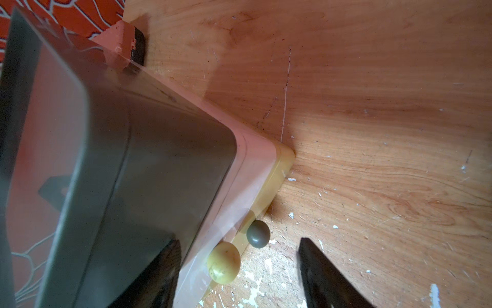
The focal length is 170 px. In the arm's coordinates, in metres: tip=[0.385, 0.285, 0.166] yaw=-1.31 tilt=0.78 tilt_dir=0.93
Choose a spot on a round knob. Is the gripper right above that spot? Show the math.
Round knob: pixel (258, 230)
Spot straight below the gripper: (303, 206)
Gap right in the image ≈ -0.040 m
Gap up in the image ≈ -0.021 m
Image right, in the arm's axes = (cos(yaw), sin(yaw)) = (cos(-1.31), sin(-1.31)) = (0.258, -0.966)
Image up, in the arm's axes = (-sin(yaw), cos(yaw)) = (0.966, 0.258)
Move = gap right × image right + gap up × image up = -0.040 × (0.258, -0.966) + (-0.021) × (0.966, 0.258) = (-0.031, 0.033) m
Goal = tip + move = (0.385, 0.285) + (-0.031, 0.033) = (0.354, 0.318) m
Length of the move = √((-0.031)² + 0.033²) = 0.045 m
Lined up (within 0.02 m)? 0.045 ≥ 0.02, so no
